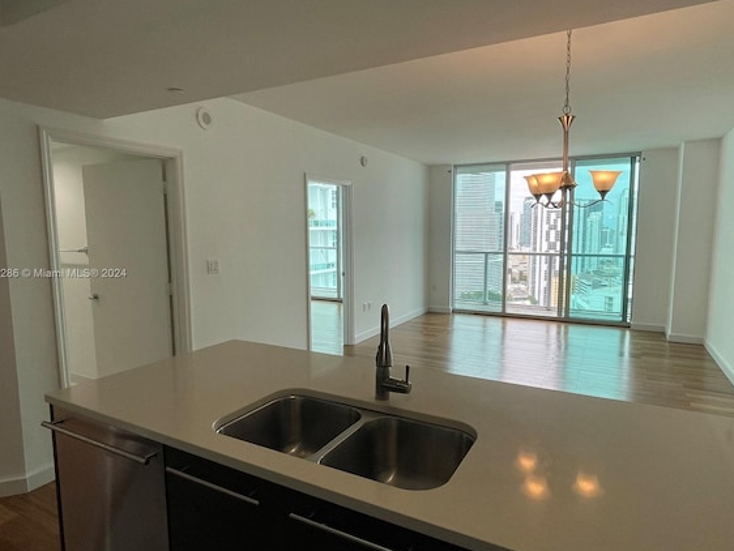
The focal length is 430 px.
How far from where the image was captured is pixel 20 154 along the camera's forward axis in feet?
8.04

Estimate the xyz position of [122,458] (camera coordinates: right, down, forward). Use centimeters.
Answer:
(-80, 60, 142)

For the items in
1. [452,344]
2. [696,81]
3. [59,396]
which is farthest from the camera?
[452,344]

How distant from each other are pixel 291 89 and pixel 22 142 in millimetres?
1749

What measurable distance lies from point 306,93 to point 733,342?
476 cm

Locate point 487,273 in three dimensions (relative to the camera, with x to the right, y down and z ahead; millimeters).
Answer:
(2149, -34, 7514)

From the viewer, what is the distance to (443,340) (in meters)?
5.84

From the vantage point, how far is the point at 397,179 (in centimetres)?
651

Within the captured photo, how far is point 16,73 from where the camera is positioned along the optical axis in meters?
1.99

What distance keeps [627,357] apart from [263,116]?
15.7 feet

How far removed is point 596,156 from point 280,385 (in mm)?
6487

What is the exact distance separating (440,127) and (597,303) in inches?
161

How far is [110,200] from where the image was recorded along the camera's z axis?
11.2ft

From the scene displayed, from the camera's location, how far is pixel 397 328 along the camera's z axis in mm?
6578

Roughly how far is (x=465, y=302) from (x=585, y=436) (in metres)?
6.66

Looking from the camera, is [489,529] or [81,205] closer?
[489,529]

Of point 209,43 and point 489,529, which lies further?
point 209,43

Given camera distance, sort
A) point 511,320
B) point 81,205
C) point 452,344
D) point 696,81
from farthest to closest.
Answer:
point 511,320 > point 452,344 > point 81,205 > point 696,81

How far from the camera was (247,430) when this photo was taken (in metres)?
1.48

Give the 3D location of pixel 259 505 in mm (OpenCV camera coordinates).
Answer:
(-285, 612, 1143)

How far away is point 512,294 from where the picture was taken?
7.37 metres

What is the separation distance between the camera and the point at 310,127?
451 centimetres

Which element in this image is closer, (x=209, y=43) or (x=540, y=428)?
(x=540, y=428)
